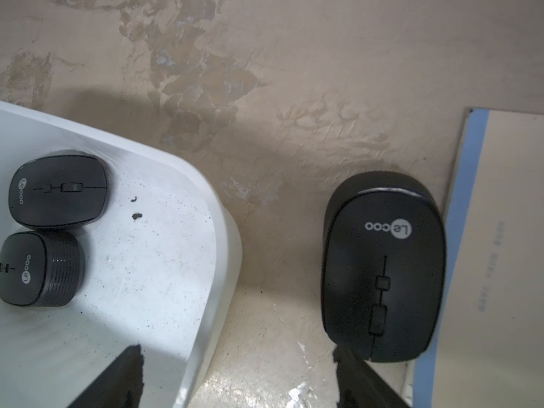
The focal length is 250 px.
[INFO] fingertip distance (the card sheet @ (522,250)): 6.2 inches.
